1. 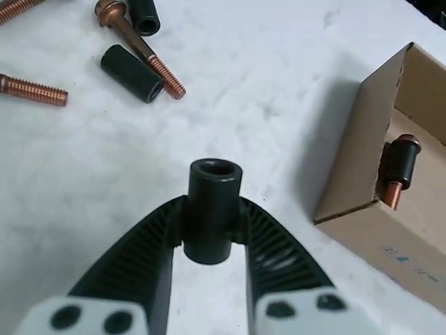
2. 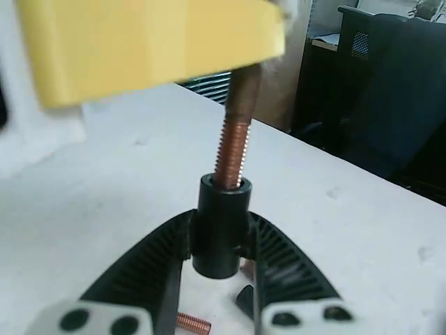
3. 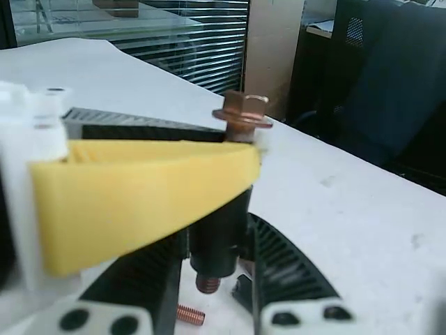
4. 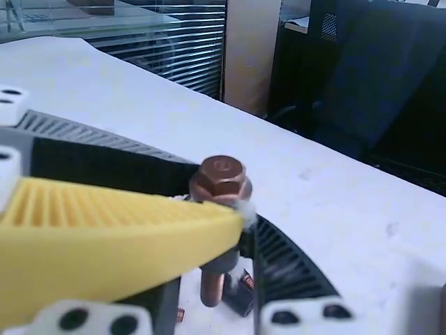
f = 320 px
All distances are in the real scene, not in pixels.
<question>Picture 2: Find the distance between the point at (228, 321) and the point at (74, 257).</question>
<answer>about 0.129m</answer>
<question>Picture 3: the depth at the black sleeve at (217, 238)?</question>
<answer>about 0.114m</answer>
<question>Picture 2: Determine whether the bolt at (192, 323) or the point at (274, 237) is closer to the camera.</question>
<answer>the point at (274, 237)</answer>
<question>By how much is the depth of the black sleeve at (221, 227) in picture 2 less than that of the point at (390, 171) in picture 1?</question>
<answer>0.109m</answer>
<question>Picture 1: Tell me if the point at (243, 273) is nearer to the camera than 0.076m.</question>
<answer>no</answer>
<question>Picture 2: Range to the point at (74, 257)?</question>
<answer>about 0.250m</answer>
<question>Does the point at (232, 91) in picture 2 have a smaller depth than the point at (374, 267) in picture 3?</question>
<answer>yes</answer>
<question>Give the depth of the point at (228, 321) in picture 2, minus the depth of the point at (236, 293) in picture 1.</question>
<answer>0.063m</answer>
